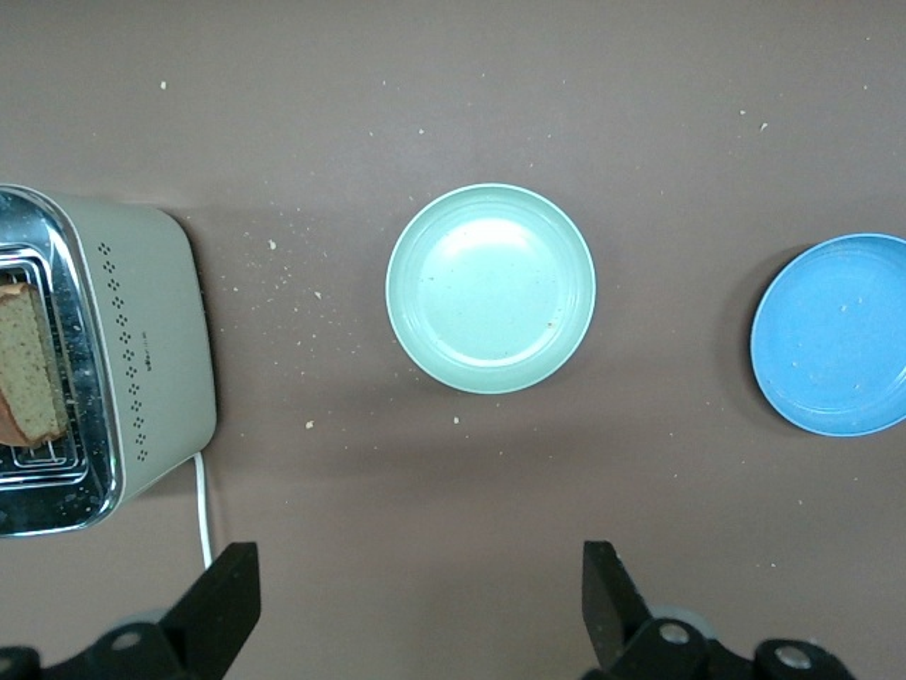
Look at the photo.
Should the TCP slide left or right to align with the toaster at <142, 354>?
Left!
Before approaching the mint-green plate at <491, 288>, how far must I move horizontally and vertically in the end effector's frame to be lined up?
The gripper should go 4.3 centimetres to the right and 8.5 centimetres up.
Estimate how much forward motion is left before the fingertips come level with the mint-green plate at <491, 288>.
38.1 centimetres in the pointing direction.
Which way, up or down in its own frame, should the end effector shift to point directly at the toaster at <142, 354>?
In the end effector's frame, the vertical direction toward the toaster at <142, 354> is up.
